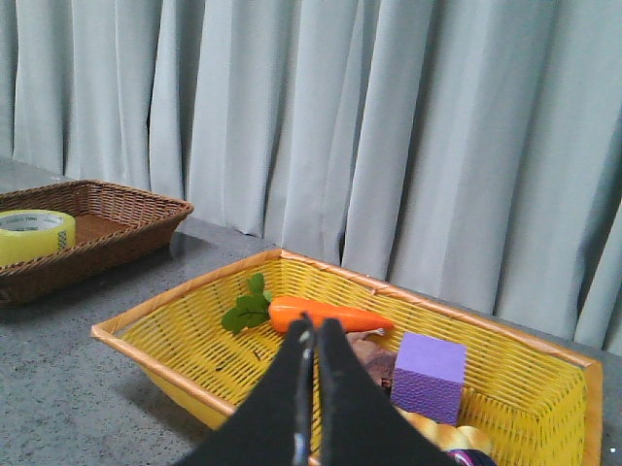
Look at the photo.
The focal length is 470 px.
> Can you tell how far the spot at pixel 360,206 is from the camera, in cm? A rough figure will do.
73
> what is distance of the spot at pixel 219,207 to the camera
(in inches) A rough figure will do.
35
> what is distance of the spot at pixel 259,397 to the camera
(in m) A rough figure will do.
0.08
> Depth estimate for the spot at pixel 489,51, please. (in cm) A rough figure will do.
60
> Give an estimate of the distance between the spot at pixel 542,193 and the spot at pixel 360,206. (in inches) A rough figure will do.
10
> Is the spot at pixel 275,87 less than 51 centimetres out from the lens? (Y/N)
N.
